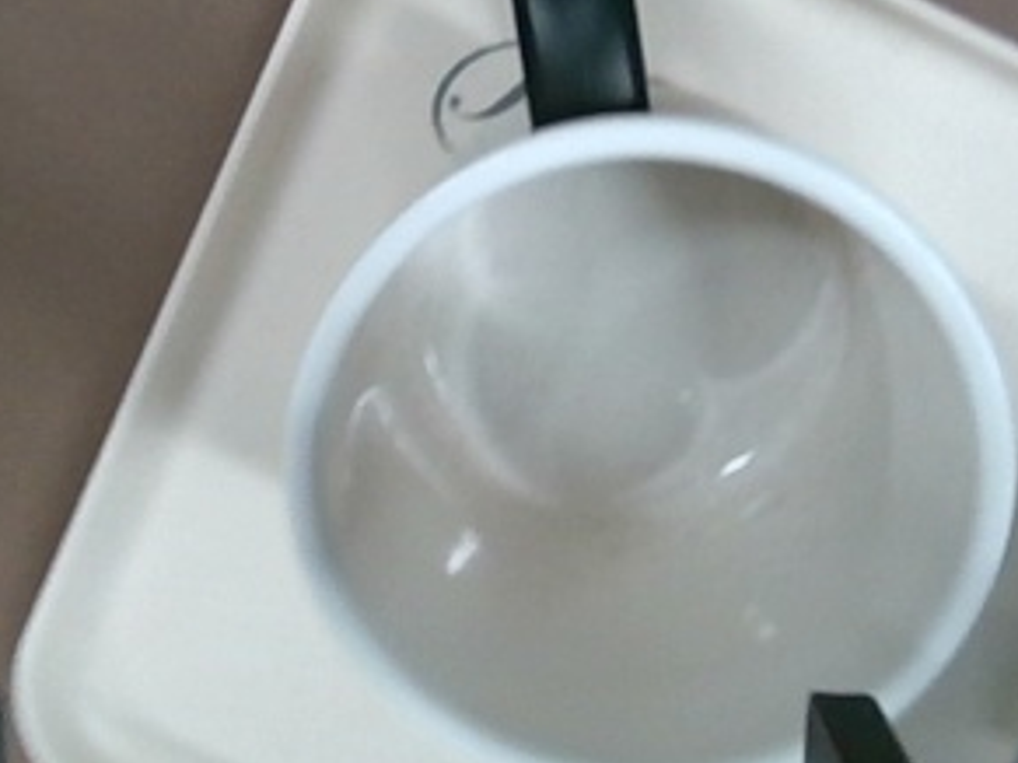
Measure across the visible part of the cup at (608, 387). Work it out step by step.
True span ≈ 8.8 cm
Edges: (339, 626), (847, 175)
Span in pixels = √((847 - 339)² + (626 - 175)²) = 679 px
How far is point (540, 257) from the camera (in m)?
0.254
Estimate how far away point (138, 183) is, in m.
0.258
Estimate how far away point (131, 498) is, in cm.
26.7
